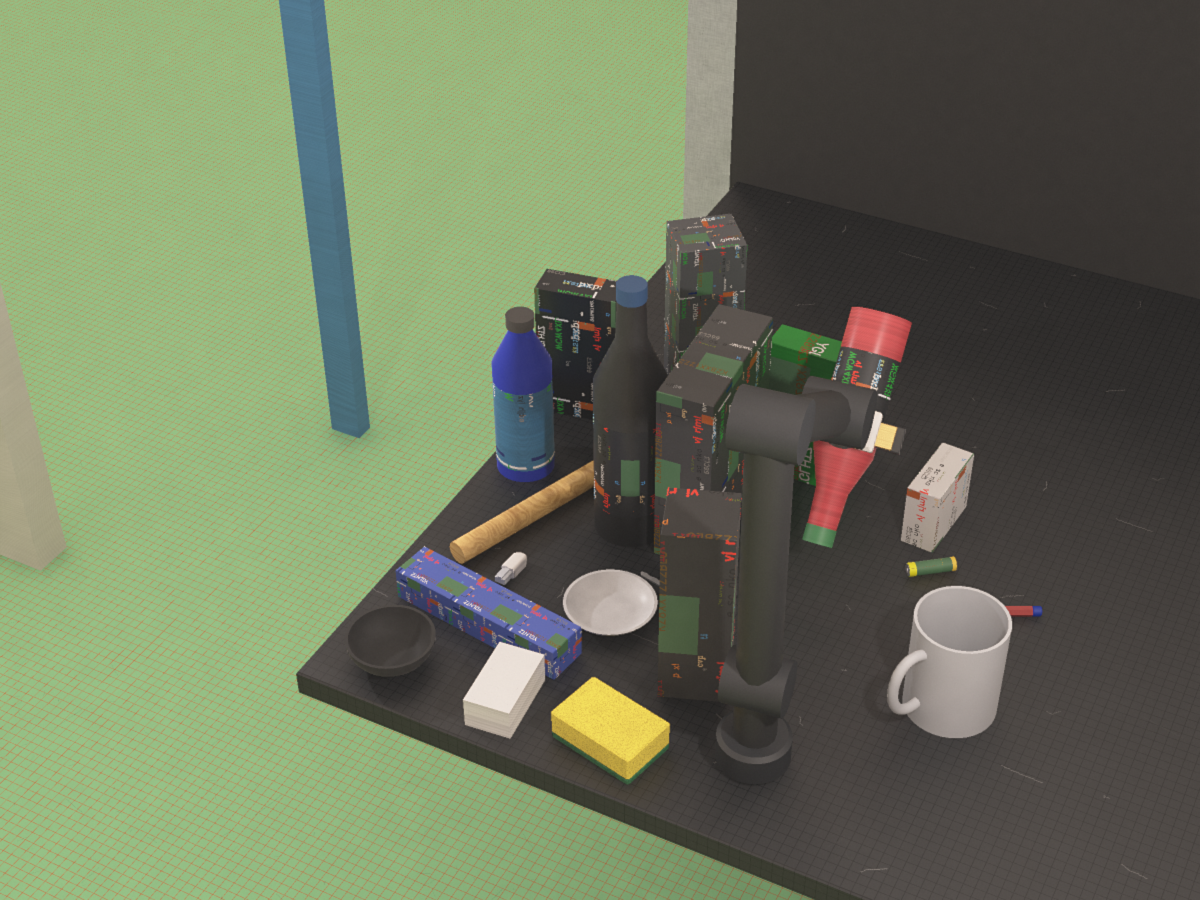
Could you estimate how far the box near (937, 497) is from the camera? Tell me briefly.

The depth is 1.87 m.

At what distance from the camera does the mug near (951, 676) appear? Tell me briefly.

1.66 m or so.

am i right that the bottle near (626, 424) is further from camera than pixel (878, 40)

no

Of pixel (523, 433) and pixel (722, 759), which sits deeper in the scene? Tell me briefly.

Pixel (523, 433), I'd say.

